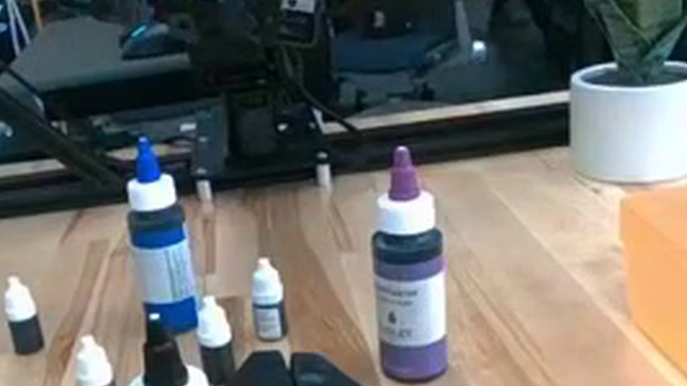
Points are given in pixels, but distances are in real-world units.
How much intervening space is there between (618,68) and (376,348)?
36.2cm

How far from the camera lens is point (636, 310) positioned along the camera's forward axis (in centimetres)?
46.6

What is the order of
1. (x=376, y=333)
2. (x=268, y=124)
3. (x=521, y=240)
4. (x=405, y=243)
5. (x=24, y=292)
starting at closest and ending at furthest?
(x=405, y=243), (x=376, y=333), (x=24, y=292), (x=521, y=240), (x=268, y=124)

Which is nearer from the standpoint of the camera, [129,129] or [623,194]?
[623,194]

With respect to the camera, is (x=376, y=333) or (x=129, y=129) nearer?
(x=376, y=333)

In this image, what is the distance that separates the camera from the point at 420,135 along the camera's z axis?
757 mm

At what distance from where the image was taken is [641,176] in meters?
0.68

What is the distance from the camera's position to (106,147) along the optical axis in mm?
762

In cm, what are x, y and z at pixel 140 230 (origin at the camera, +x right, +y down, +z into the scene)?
(-12.1, 2.2, 48.3)

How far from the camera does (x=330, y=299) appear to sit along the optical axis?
19.95 inches

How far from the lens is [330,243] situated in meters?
0.58

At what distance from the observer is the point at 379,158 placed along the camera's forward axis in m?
0.75

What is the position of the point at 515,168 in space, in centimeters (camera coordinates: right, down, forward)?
(13.4, -1.8, 69.9)

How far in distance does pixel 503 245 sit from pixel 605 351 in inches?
5.33

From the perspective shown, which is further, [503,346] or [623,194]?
[623,194]

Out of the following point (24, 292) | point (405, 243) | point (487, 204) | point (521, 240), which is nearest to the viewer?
point (405, 243)

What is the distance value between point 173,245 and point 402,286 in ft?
0.49

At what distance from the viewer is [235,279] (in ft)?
1.77

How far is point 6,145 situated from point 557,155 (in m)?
0.54

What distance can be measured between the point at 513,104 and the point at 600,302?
14.54 inches

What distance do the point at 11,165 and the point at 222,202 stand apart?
10.67 inches

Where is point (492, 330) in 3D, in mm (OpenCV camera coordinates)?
(78, 75, 463)

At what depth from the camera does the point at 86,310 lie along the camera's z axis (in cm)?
50.7
